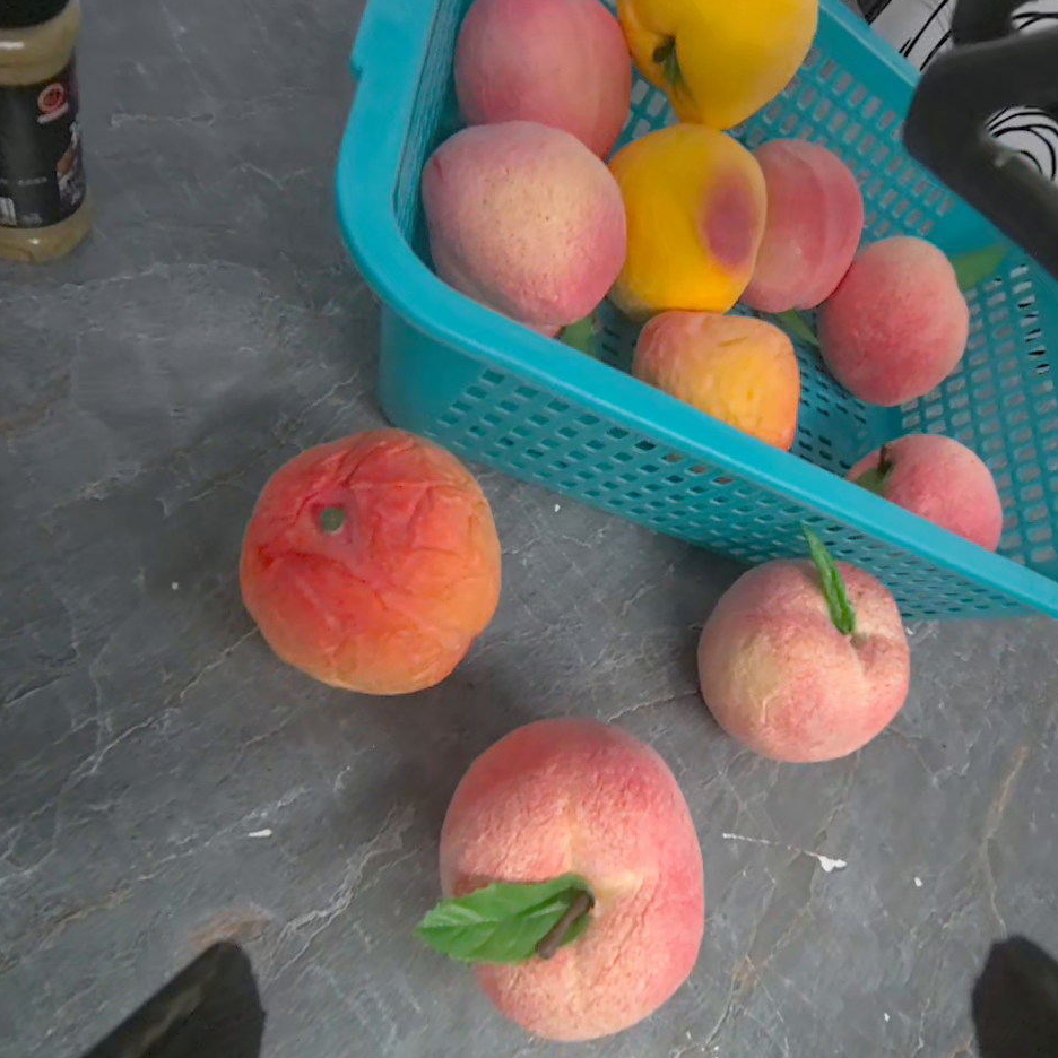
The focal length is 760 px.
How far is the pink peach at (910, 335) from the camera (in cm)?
38.8
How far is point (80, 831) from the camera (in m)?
0.19
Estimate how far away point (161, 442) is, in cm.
23.5
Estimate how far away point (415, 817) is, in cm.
23.9
